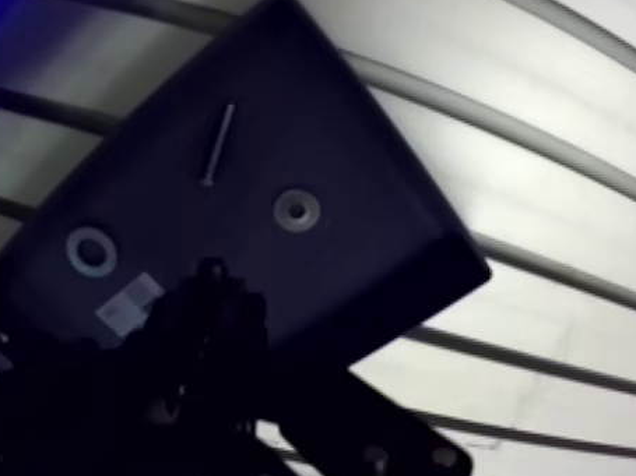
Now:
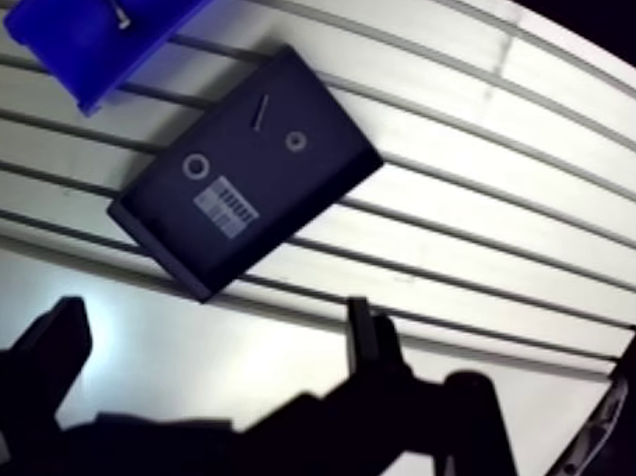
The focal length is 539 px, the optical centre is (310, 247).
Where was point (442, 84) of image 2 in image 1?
[609, 103]
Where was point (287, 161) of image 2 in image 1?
[279, 251]
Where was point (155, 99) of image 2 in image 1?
[17, 115]
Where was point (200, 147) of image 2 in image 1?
[97, 214]
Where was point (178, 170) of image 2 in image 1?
[60, 258]
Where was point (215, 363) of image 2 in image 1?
out of view
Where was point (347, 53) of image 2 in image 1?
[416, 14]
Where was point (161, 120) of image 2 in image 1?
[30, 157]
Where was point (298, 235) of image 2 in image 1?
hidden
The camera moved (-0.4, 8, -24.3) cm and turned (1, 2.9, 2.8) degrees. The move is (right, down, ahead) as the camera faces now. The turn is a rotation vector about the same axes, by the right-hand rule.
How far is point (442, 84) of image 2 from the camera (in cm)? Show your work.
Same point in image 1: (609, 103)
Lens distortion: too large to triangulate
Depth by eye ≈ 44.0 cm
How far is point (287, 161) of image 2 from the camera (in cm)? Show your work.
Same point in image 1: (279, 251)
Lens distortion: small
With the camera's turn undone = (279, 251) rotated by (-1, -2.9, -2.8) degrees = (252, 263)
Parallax in y = 263 − 161 = 102 px
Pixels from centre = 263 − 247 = 16 px
Depth = (focal length × move down − pixels from centre × move ahead) ÷ parallax = (539 × 8 − 16 × (-24.3)) ÷ 102 = (4312 − (-388.8)) ÷ 102 = 4700.8 ÷ 102 = 46.1 cm
